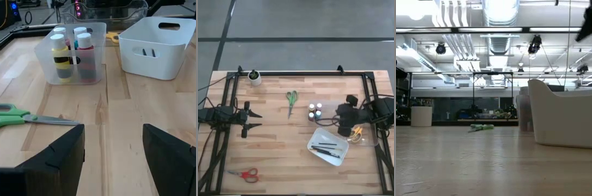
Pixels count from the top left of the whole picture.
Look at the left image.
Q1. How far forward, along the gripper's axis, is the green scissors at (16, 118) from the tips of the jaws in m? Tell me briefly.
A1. 0.179 m in the pointing direction.

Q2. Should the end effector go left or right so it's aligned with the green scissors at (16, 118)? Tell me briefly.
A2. Hmm, left.

